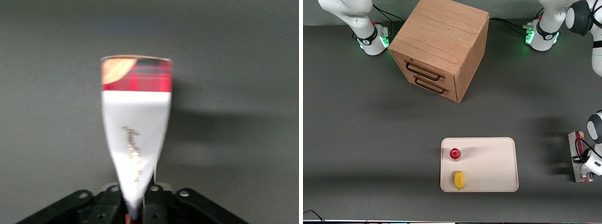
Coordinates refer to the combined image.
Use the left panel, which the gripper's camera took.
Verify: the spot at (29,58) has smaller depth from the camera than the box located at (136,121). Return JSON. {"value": false}
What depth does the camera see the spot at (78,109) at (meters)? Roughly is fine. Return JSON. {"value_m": 0.19}
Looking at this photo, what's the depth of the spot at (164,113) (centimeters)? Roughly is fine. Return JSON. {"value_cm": 11}
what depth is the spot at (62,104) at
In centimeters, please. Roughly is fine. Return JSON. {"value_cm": 19}
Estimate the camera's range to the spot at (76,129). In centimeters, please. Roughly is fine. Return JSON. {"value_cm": 19}
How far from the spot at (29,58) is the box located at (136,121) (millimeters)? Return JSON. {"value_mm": 151}
